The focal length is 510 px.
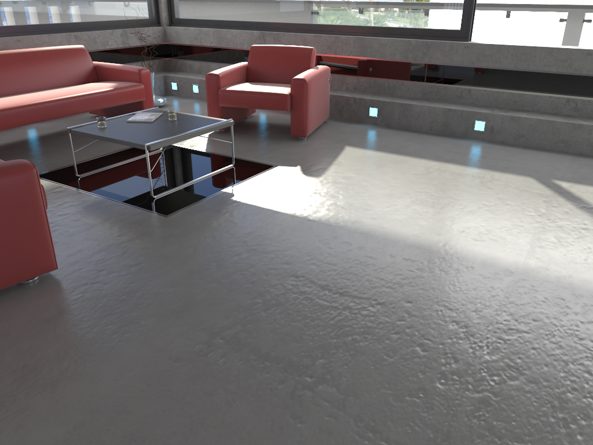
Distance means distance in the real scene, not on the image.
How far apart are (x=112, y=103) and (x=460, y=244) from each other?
4.02 metres

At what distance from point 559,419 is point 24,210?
264 cm

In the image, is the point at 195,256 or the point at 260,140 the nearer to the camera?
the point at 195,256

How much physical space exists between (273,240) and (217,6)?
5.49m

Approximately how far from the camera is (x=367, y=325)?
2499 millimetres

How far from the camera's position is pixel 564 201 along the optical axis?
13.1ft

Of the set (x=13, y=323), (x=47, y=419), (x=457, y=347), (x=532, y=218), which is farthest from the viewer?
(x=532, y=218)

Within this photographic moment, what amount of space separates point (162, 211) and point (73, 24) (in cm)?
447

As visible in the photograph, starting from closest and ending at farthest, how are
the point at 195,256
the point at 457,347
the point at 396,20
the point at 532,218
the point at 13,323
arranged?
the point at 457,347
the point at 13,323
the point at 195,256
the point at 532,218
the point at 396,20

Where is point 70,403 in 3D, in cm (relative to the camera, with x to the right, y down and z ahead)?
(-89, 71, 202)

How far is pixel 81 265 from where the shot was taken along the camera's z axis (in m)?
3.03

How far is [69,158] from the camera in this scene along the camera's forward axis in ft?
16.2

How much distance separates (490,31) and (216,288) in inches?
270

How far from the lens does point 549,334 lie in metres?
2.44

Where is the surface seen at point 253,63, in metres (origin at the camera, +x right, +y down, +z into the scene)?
(-0.51, -1.91, 6.18)

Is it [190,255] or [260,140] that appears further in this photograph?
[260,140]

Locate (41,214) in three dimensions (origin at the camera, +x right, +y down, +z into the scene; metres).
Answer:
(-1.36, -0.04, 2.73)

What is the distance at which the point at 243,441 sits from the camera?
6.08 feet

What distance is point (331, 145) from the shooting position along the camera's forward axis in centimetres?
540

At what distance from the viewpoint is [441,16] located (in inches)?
235

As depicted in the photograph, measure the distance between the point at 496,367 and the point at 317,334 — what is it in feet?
2.63

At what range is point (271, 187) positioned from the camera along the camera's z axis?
13.9 ft

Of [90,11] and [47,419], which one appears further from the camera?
[90,11]
